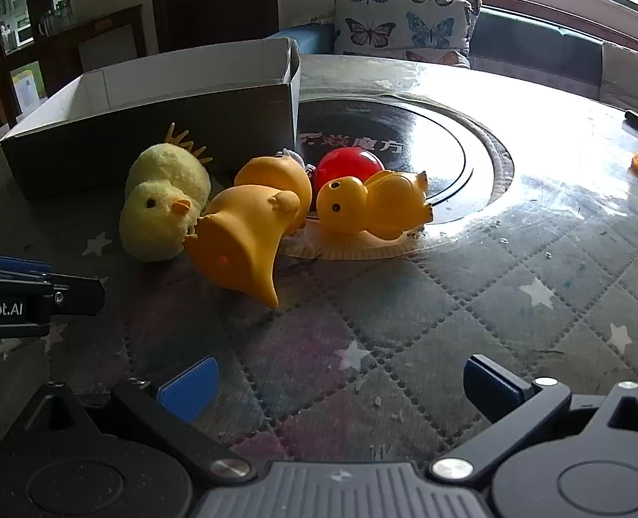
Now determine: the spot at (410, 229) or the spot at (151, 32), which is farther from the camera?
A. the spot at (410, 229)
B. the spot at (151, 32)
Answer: B.
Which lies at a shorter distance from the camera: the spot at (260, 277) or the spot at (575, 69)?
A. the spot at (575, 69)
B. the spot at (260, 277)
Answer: B.
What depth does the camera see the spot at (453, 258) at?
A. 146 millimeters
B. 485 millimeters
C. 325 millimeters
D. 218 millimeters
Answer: D.
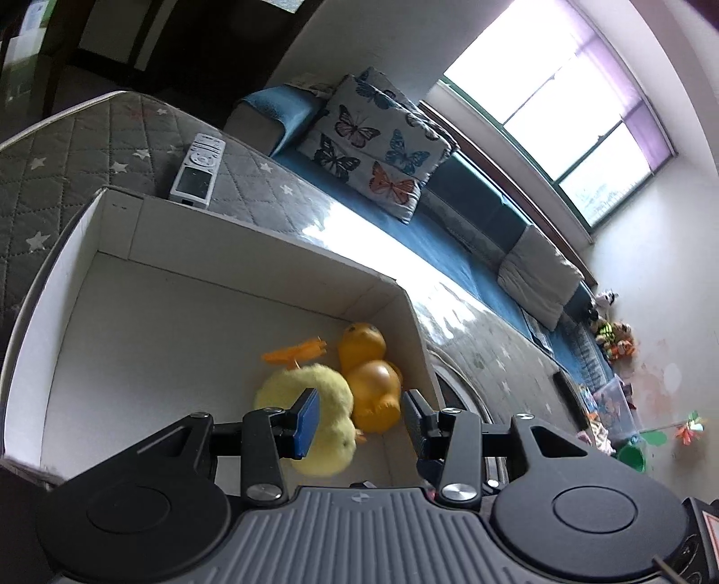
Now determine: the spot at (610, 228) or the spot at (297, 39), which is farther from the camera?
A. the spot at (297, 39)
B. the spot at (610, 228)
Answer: B.
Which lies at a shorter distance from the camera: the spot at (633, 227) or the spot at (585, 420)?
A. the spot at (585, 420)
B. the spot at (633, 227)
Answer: A.
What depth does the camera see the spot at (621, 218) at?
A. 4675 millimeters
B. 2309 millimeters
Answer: B.
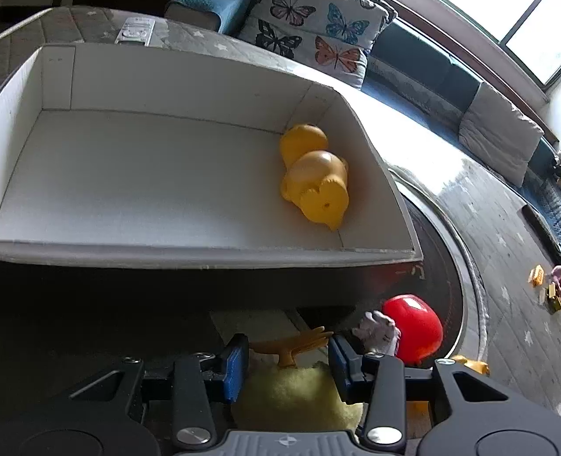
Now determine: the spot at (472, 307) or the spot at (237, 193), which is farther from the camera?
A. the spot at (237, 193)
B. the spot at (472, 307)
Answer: B.
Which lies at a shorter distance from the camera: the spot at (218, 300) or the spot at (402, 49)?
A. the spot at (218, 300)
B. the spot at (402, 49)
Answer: A.
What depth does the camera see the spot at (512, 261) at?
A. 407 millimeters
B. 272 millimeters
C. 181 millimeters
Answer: A.
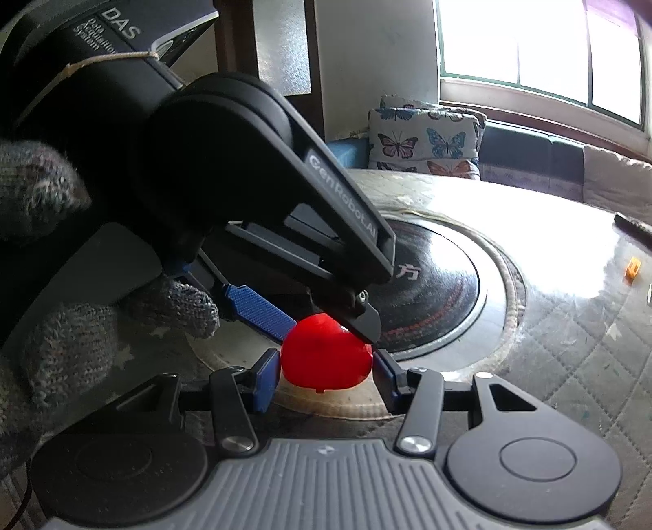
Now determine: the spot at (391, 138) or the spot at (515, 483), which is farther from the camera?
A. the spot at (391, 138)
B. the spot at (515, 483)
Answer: A.
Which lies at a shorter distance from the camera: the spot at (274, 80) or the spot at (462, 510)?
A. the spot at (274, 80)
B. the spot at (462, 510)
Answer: B.
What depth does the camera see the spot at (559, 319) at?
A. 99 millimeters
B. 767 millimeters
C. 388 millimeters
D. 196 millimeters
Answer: D.
